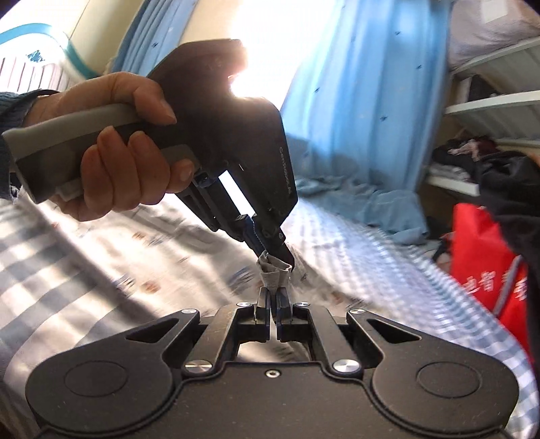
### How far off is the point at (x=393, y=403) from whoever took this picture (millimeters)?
40 mm.

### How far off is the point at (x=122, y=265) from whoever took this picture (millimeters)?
240 mm.

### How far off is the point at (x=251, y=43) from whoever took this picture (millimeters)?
1284 mm.

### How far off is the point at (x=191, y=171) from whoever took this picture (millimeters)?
153 mm.

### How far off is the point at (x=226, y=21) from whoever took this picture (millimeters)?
1221 mm.

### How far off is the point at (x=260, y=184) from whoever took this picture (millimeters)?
170 mm.

